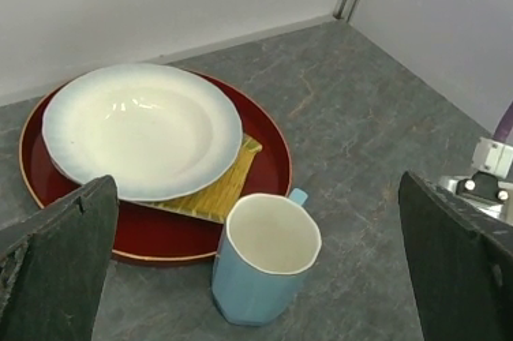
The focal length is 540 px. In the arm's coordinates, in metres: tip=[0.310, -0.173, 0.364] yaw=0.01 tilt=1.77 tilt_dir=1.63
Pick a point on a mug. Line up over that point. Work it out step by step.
Mug: pixel (270, 243)
Where the gripper would land: below the picture
Error right in the picture ~ 0.059 m
Error up in the picture ~ 0.177 m
Picture right, in the arm's axes = (cos(yaw), sin(yaw)) = (cos(0.01), sin(0.01)) = (1.000, 0.010)
Picture up, in the arm's axes = (-sin(yaw), cos(yaw)) = (-0.010, 1.000)
Move = error right * picture right + error up * picture up = 0.059 * (1.000, 0.010) + 0.177 * (-0.010, 1.000) = (0.057, 0.178) m
New position = tip + move = (0.310, -0.173) + (0.057, 0.178) = (0.367, 0.005) m
Distance to move = sqrt(0.057**2 + 0.178**2) = 0.187 m
Already lined up (within 0.02 m)? 0.187 >= 0.02, so no
